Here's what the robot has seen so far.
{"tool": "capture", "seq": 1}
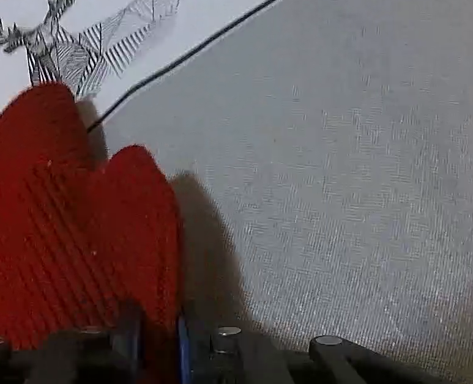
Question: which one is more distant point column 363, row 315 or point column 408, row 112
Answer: point column 408, row 112

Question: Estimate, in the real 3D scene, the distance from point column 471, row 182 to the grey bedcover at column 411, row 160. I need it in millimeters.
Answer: 30

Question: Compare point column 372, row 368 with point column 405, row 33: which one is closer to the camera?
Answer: point column 372, row 368

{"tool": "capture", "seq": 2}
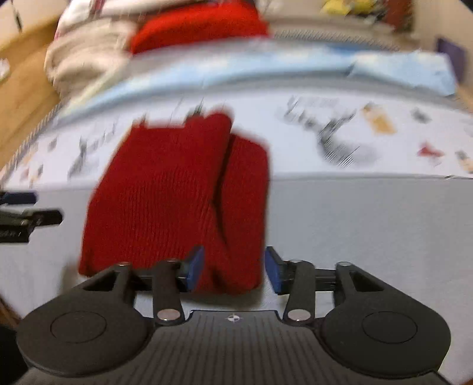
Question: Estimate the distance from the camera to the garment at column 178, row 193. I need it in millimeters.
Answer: 246

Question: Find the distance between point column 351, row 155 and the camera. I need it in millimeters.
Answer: 371

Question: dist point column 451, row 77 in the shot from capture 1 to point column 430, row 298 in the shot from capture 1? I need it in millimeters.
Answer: 105

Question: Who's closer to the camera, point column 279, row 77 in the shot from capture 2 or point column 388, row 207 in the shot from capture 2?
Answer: point column 388, row 207 in the shot from capture 2

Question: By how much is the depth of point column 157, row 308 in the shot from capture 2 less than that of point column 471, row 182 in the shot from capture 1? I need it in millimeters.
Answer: 118

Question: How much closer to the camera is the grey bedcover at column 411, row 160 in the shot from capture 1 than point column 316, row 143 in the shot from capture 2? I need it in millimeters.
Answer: 211

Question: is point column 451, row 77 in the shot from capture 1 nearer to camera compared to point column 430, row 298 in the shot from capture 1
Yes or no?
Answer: No.

